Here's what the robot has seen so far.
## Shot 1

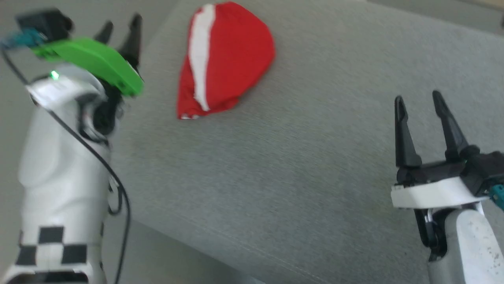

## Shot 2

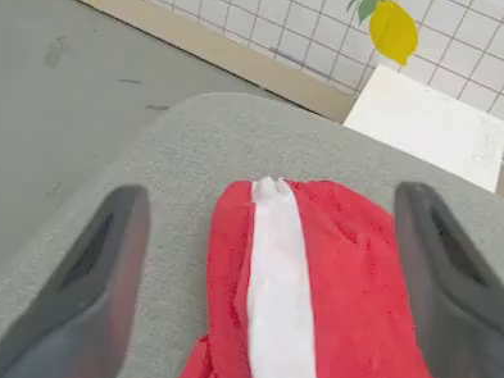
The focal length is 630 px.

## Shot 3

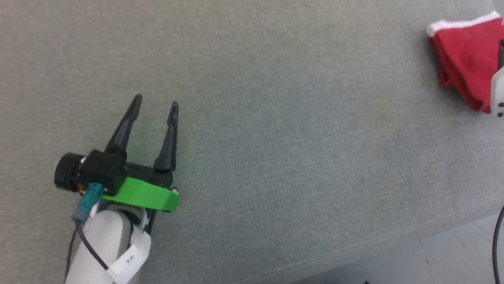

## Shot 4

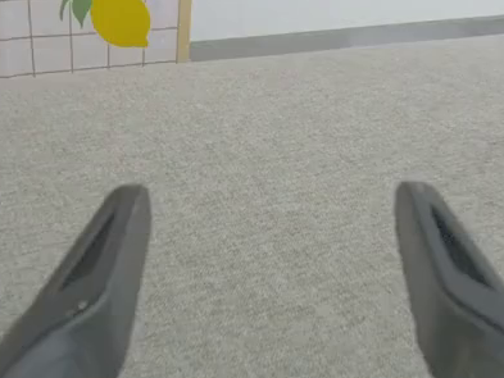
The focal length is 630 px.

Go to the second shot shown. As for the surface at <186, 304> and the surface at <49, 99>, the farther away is the surface at <49, 99>.
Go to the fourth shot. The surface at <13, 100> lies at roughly 27.4 centimetres from the camera.
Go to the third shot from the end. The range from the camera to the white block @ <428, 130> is 87.9 centimetres.
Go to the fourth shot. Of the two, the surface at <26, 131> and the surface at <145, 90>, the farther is the surface at <145, 90>.
